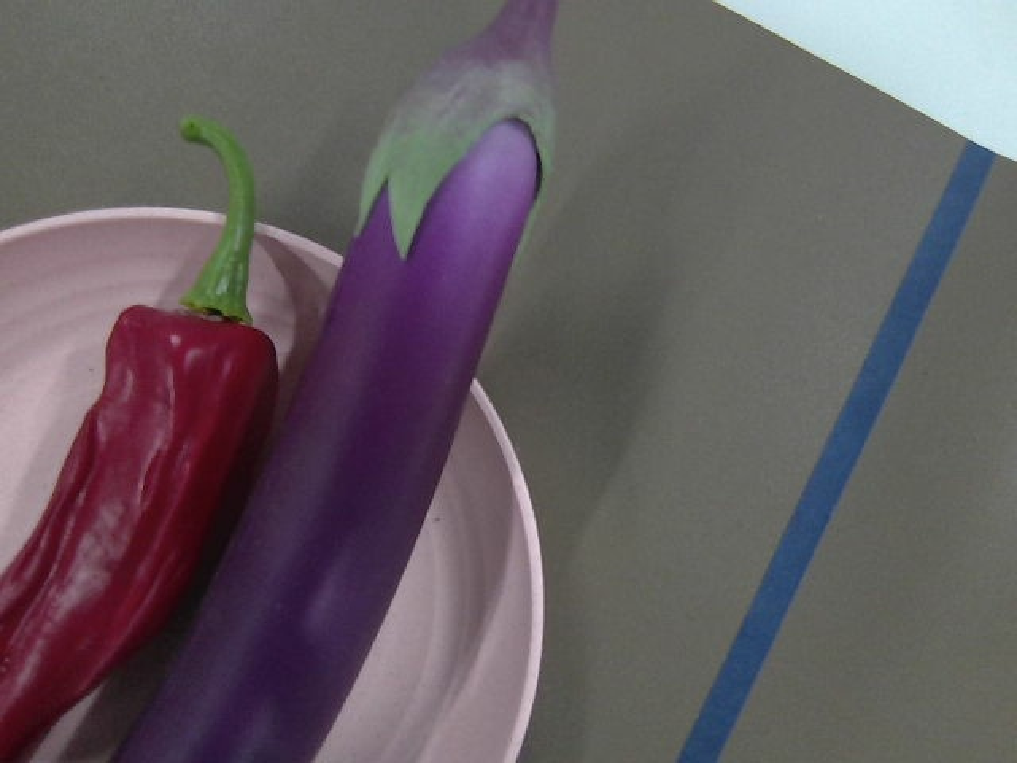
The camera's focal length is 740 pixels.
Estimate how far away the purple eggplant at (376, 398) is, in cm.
16.1
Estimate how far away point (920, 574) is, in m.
0.21
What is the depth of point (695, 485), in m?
0.21
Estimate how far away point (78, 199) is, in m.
0.22
